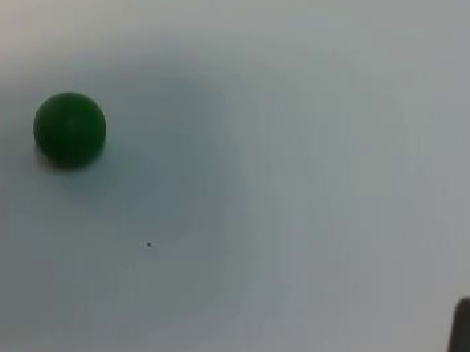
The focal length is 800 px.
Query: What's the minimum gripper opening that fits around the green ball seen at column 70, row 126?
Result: around 0.042 m
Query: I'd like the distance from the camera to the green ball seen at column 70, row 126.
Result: around 0.470 m
